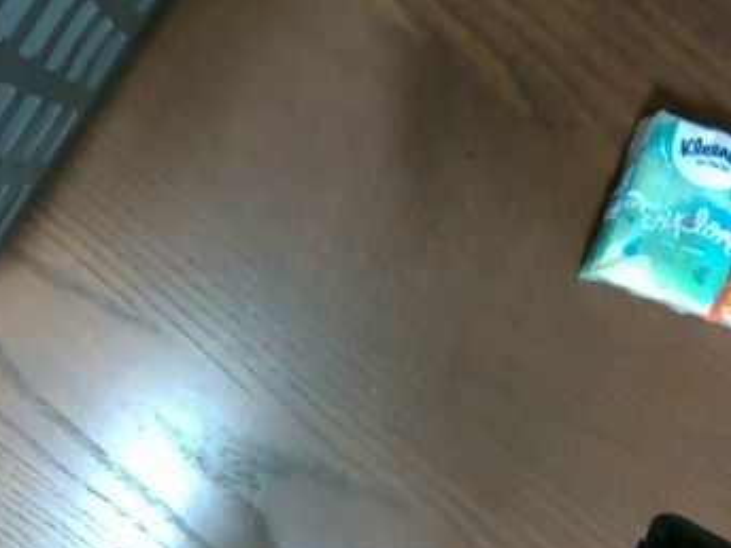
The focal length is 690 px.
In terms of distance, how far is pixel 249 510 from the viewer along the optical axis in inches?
12.90

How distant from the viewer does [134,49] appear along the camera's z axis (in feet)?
1.040

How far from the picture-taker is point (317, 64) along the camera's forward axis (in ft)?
1.051

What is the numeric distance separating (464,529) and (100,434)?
0.183 meters

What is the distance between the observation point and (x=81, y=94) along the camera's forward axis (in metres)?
0.285

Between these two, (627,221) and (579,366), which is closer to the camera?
(627,221)

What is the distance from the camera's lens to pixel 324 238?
0.324 m

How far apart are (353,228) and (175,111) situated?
9.9cm

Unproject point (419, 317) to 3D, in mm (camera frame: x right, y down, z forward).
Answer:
(24, 21, 327)

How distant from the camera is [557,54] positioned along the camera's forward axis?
0.325m

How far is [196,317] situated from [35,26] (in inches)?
5.98

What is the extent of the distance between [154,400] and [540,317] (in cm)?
18.7

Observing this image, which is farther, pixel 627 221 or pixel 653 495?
pixel 653 495

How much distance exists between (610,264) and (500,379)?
0.236ft

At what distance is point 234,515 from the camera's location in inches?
12.89

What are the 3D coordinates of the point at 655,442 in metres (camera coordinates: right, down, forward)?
(0.135, 0.080, 0.334)

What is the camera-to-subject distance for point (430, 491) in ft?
1.085

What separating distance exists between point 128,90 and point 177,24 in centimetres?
3.8

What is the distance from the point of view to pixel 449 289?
327mm

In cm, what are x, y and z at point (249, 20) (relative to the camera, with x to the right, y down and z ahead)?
(-5.4, -11.6, 31.8)

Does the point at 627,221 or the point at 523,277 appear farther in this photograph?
the point at 523,277
